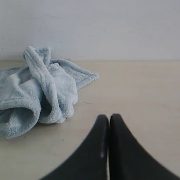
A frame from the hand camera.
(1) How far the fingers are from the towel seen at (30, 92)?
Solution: About 0.300 meters.
